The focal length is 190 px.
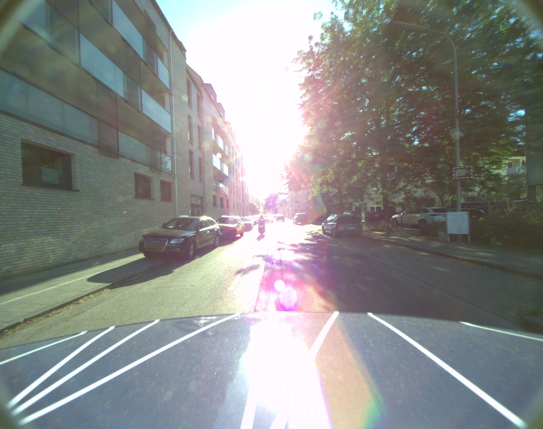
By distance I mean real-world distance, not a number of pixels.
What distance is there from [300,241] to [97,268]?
8881mm

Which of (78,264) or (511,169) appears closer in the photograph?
(78,264)

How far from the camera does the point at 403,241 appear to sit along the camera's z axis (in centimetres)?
883

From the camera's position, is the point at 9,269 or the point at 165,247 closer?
the point at 9,269

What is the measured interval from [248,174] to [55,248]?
1809 inches

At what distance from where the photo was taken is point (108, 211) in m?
7.81

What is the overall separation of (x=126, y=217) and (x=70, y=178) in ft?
8.44

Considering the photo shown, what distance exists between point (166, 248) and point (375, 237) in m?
10.1

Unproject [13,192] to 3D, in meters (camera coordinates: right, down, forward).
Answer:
(-6.81, -0.62, 5.01)

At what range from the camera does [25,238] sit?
5209 millimetres

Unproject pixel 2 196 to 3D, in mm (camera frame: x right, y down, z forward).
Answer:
(-6804, -508, 4802)

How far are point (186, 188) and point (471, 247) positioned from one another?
15810 mm

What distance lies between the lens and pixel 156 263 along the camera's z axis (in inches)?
282

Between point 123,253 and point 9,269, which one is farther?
point 123,253

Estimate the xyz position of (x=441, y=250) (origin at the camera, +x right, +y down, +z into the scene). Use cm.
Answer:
(590, 118, 664)

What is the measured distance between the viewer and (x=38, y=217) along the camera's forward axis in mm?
5522

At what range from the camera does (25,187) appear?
17.8ft

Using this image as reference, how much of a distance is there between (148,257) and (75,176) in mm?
3708

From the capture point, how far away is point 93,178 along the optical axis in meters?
7.21

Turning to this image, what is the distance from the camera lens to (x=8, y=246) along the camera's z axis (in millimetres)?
4886

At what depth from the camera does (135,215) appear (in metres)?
9.23

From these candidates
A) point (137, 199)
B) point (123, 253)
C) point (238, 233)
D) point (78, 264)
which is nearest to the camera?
point (78, 264)

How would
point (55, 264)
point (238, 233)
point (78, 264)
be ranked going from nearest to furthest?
point (55, 264)
point (78, 264)
point (238, 233)
